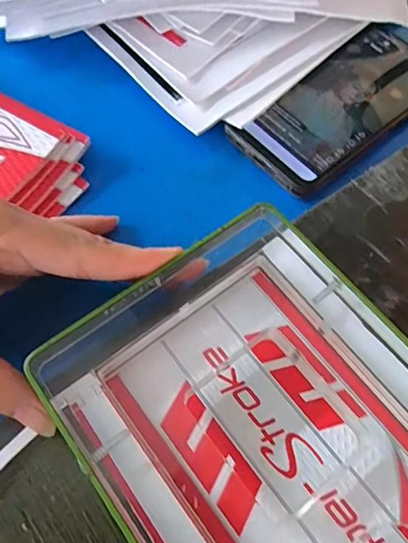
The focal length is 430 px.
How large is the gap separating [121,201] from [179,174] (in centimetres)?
4.1

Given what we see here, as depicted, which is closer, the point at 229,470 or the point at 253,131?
the point at 229,470

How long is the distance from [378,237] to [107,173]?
0.171m

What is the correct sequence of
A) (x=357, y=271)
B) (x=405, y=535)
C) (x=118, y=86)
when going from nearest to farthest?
(x=405, y=535), (x=357, y=271), (x=118, y=86)

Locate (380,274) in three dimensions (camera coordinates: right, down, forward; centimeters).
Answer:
(9.4, 0.1, 22.4)

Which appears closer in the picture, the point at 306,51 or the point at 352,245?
the point at 352,245

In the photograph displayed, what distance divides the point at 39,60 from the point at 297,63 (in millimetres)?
186

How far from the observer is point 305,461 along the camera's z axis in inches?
7.11

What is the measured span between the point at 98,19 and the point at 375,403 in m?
0.298

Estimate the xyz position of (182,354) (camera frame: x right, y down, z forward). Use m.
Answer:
(-0.010, 0.038, 0.195)

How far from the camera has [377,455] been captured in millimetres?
176

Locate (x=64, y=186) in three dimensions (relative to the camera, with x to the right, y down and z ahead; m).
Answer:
(-0.084, -0.051, 0.265)

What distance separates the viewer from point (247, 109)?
284 mm

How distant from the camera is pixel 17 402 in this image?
17.9cm

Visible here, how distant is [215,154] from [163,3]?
0.366 feet

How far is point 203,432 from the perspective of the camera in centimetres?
18.1

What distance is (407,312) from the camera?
0.214 m

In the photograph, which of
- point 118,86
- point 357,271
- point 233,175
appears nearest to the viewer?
point 357,271

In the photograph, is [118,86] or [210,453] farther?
[118,86]

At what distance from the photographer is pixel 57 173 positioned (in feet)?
0.868

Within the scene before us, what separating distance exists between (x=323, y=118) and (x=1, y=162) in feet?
0.671

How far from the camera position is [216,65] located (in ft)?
0.967

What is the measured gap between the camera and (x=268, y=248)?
21.8 cm
